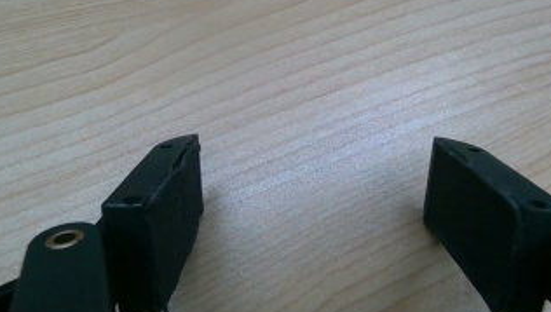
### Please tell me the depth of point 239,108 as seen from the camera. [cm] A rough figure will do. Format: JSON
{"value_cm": 12}

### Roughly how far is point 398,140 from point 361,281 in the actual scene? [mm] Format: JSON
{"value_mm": 45}

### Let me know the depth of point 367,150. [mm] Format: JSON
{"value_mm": 116}

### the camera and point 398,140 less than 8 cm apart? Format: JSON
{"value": false}

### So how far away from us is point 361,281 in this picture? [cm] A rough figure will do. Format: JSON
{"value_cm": 10}

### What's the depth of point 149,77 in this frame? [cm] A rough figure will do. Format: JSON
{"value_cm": 13}

